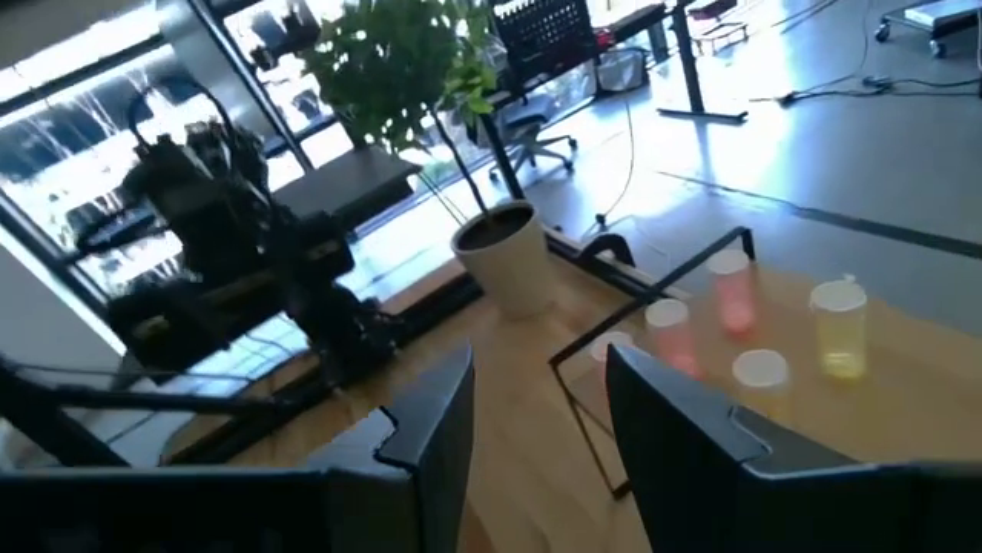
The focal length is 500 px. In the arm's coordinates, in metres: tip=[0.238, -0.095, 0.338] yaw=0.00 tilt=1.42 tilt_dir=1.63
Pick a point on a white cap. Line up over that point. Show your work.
White cap: at (758, 366)
Spot straight below the gripper: below the picture
Offset right in the picture: about 0.081 m
Offset up in the picture: about 0.119 m
Picture right, in the arm's axes = (cos(yaw), sin(yaw)) = (cos(0.00), sin(0.00)) = (1.000, 0.000)
Picture up, in the arm's axes = (-sin(yaw), cos(yaw)) = (0.000, 1.000)
Move = offset right * picture right + offset up * picture up = 0.081 * (1.000, 0.000) + 0.119 * (0.000, 1.000) = (0.081, 0.119) m
Target = tip + move = (0.238, -0.095) + (0.081, 0.119) = (0.319, 0.024) m
Distance to move = sqrt(0.081^2 + 0.119^2) = 0.144 m
Lined up before moving (within 0.02 m)? 0.144 >= 0.02, so no
